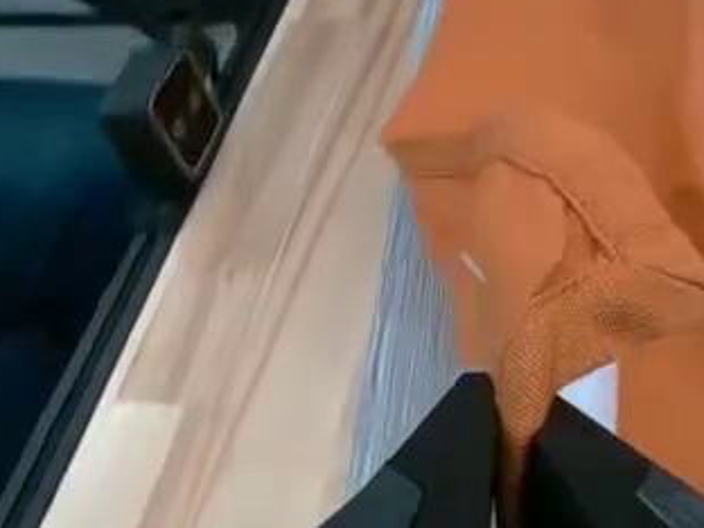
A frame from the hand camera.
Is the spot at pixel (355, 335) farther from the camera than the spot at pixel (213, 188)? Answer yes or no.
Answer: No
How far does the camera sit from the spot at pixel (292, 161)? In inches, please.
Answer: 13.8 inches
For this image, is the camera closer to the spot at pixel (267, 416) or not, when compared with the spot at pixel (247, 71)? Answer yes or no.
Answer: Yes
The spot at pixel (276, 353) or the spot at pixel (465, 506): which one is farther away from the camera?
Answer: The spot at pixel (276, 353)
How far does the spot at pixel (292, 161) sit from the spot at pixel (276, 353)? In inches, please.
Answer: 4.1 inches
